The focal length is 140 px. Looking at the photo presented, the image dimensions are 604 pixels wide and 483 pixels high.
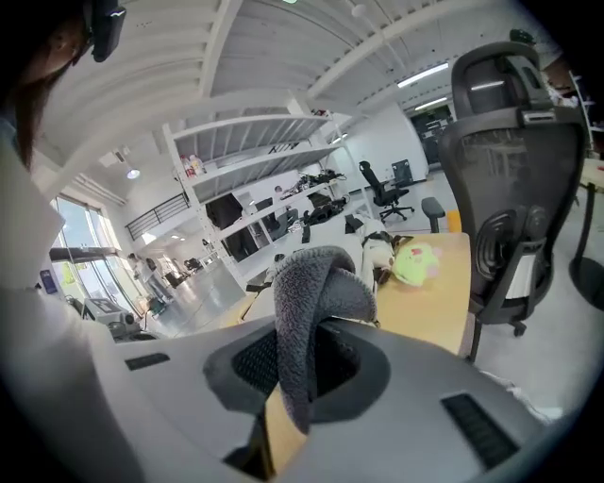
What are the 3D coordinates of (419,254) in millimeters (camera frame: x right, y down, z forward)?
(243, 20, 244)

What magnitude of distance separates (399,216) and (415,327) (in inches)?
110.71

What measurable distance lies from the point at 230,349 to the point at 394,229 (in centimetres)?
248.8

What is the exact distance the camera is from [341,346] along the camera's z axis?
7.0 cm

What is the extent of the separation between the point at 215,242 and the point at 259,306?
77.6cm

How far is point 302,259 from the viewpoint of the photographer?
3.30 inches

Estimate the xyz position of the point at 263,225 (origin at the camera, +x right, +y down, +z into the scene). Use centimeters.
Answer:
(-76.9, -37.8, 286.4)

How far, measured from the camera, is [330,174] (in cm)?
181.0

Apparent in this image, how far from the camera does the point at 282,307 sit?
0.255 ft

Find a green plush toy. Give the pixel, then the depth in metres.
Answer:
(415, 263), 0.234 metres

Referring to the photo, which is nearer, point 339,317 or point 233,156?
point 339,317

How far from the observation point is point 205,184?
37.26 inches

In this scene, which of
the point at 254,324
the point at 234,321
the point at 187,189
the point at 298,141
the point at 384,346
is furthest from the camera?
the point at 298,141

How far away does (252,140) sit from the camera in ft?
4.608

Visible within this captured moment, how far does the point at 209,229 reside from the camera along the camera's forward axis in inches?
34.42

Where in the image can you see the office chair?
[514,171]

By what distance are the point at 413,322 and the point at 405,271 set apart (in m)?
0.101

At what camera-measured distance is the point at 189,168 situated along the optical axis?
0.786 m

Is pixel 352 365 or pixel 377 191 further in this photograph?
pixel 377 191
